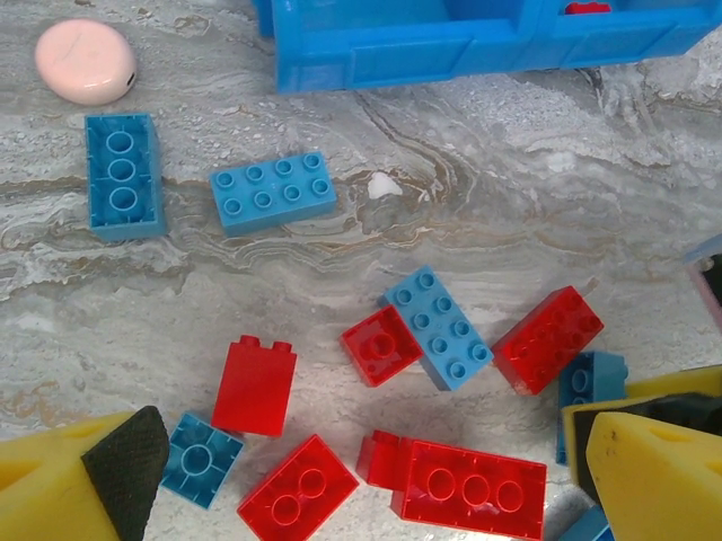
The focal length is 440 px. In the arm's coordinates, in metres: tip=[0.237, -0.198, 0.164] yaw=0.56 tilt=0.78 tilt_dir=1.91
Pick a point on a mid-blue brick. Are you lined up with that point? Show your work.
Mid-blue brick: at (455, 349)
Spot straight below the gripper: (311, 422)
Offset right in the picture ≈ 0.074 m
Offset up in the picture ≈ 0.037 m
Picture right, in the arm's axes = (cos(yaw), sin(yaw)) = (cos(0.56), sin(0.56)) = (0.847, 0.531)
Picture up, in the arm's axes = (-sin(yaw), cos(yaw)) = (-0.531, 0.847)
Move = offset right · picture right + offset up · picture up = 0.074 · (0.847, 0.531) + 0.037 · (-0.531, 0.847) = (0.043, 0.071) m
New position = tip + move = (0.237, -0.198) + (0.043, 0.071) = (0.280, -0.127) m
Length of the move = √(0.043² + 0.071²) = 0.083 m
Lined up (within 0.02 m)? 0.083 ≥ 0.02, so no
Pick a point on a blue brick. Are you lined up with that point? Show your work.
Blue brick: at (124, 154)
Spot straight below the gripper: (311, 422)
Offset right in the picture ≈ -0.105 m
Offset up in the picture ≈ 0.132 m
Picture right, in the arm's axes = (cos(yaw), sin(yaw)) = (cos(0.56), sin(0.56)) = (0.847, 0.531)
Picture up, in the arm's axes = (-sin(yaw), cos(yaw)) = (-0.531, 0.847)
Move = offset right · picture right + offset up · picture up = -0.105 · (0.847, 0.531) + 0.132 · (-0.531, 0.847) = (-0.159, 0.056) m
New position = tip + move = (0.237, -0.198) + (-0.159, 0.056) = (0.078, -0.142) m
Length of the move = √((-0.159)² + 0.056²) = 0.169 m
Lined up (within 0.02 m)? 0.169 ≥ 0.02, so no
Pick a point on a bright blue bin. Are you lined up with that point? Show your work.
Bright blue bin: at (334, 44)
Spot straight below the gripper: (311, 422)
Offset right in the picture ≈ -0.001 m
Offset up in the picture ≈ 0.188 m
Picture right, in the arm's axes = (cos(yaw), sin(yaw)) = (cos(0.56), sin(0.56)) = (0.847, 0.531)
Picture up, in the arm's axes = (-sin(yaw), cos(yaw)) = (-0.531, 0.847)
Move = offset right · picture right + offset up · picture up = -0.001 · (0.847, 0.531) + 0.188 · (-0.531, 0.847) = (-0.101, 0.159) m
New position = tip + move = (0.237, -0.198) + (-0.101, 0.159) = (0.136, -0.039) m
Length of the move = √((-0.101)² + 0.159²) = 0.188 m
Lined up (within 0.02 m)? 0.188 ≥ 0.02, so no
